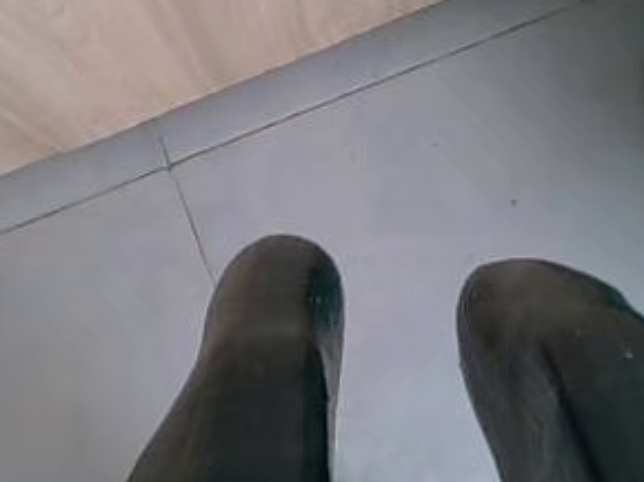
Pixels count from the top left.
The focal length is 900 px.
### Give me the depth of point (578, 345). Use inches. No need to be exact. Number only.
3

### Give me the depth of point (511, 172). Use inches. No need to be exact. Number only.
26

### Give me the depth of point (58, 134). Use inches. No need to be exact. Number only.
24

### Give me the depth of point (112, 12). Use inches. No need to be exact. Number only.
19

